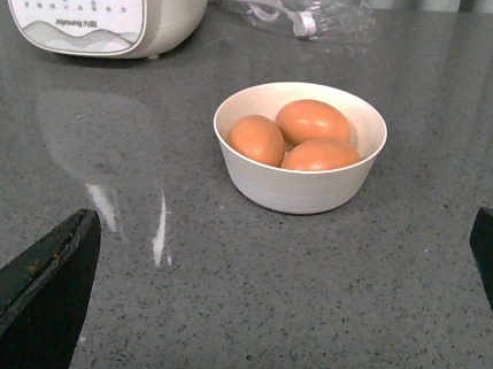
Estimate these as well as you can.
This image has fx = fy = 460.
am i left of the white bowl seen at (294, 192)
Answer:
yep
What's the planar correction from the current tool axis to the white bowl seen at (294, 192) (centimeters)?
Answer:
right by 2.5 centimetres, down by 11.0 centimetres
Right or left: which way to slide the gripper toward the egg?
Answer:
right
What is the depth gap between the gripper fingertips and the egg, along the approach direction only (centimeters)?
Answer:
21.1 centimetres
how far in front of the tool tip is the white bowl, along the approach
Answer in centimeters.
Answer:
14.6 centimetres
